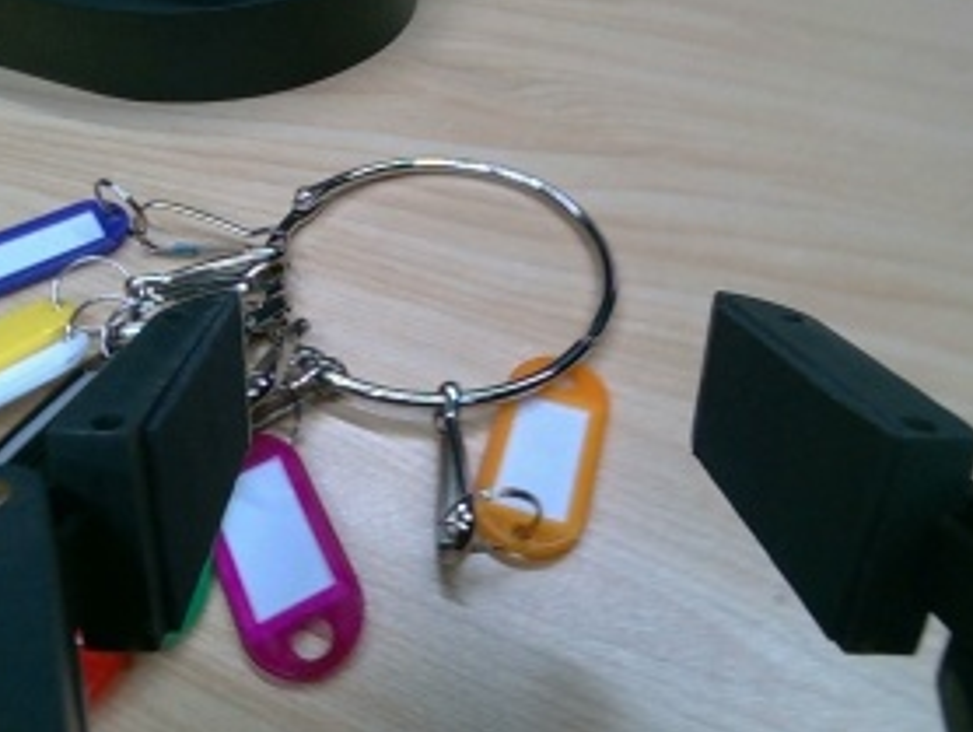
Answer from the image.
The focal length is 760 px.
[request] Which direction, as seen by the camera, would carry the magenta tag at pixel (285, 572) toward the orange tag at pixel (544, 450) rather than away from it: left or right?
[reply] right
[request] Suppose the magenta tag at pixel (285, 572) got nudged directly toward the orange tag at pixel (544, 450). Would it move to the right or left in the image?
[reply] right
